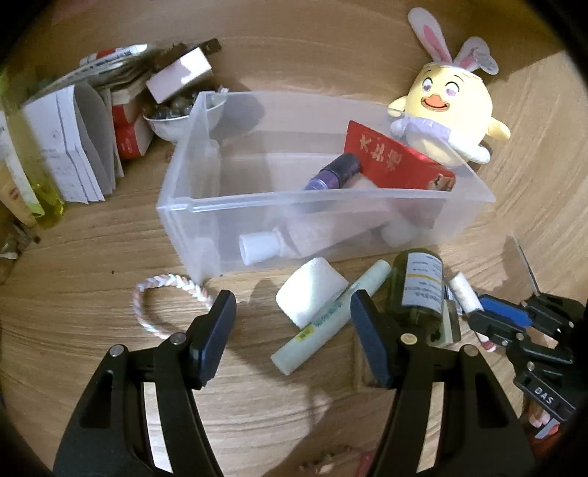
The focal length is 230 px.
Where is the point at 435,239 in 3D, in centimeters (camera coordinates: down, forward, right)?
(0.2, 18.7, 13.6)

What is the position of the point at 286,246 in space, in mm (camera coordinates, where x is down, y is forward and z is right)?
(5, 137, -4)

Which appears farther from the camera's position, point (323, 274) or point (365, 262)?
point (365, 262)

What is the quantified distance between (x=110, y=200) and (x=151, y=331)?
156 millimetres

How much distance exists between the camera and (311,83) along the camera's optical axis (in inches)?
11.34

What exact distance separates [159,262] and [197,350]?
0.364 feet

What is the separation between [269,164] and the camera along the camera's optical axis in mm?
236

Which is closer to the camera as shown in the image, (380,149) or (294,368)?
(294,368)

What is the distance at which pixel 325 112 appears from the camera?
0.22 metres

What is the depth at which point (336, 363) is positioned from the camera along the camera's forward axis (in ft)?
0.41

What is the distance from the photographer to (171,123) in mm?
191

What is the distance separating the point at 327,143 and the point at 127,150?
9.40 inches

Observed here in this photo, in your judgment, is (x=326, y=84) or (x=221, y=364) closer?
(x=221, y=364)

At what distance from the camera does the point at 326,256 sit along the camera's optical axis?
0.16m

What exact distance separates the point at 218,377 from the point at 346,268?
121 millimetres

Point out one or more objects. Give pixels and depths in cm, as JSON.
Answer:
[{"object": "white roll", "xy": [312, 295], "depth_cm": 11.7}, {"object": "yellow chick plush", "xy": [447, 114], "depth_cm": 22.6}, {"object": "red packet", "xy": [390, 158], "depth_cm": 19.4}, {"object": "purple bottle", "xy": [334, 171], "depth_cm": 19.7}, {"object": "bowl", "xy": [165, 117], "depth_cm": 19.0}, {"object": "white tube", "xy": [265, 248], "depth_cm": 13.3}]

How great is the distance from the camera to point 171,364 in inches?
2.26

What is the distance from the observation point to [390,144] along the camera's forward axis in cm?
18.9
